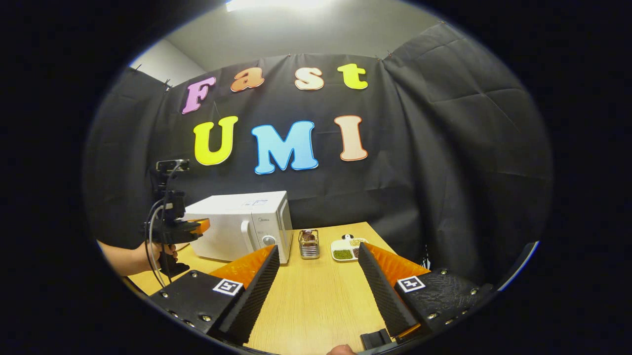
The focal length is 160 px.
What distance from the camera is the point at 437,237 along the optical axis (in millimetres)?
615

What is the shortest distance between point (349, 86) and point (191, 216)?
1174 millimetres

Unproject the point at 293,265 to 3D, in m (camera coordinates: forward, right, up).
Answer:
(0.482, -0.085, -0.339)

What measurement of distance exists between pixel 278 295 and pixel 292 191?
0.598 metres

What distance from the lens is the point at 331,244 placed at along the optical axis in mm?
593

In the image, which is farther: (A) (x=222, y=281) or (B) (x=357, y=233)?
(B) (x=357, y=233)

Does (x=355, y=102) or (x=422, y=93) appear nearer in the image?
(x=422, y=93)

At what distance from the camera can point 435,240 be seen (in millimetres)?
630

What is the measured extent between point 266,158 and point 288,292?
71.6 centimetres

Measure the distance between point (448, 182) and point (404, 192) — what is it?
0.986 ft

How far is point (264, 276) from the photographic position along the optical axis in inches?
3.65

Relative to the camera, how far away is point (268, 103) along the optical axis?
0.814m

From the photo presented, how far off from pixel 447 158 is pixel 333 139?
2.037ft

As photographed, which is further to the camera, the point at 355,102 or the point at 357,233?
the point at 355,102

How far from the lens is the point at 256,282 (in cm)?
7.8

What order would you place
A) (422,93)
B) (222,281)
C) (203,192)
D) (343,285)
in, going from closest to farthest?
(222,281)
(343,285)
(422,93)
(203,192)

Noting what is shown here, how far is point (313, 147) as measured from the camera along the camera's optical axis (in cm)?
84.9

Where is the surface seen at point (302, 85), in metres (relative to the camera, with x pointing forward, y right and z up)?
(0.840, -0.094, 0.694)

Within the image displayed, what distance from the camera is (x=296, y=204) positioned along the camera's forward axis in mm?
843

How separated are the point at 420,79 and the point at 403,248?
1.174 meters

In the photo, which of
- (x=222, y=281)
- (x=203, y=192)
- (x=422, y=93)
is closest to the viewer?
(x=222, y=281)

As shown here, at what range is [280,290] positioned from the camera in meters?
0.347

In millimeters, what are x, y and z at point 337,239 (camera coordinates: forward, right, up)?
(673, 90, -302)
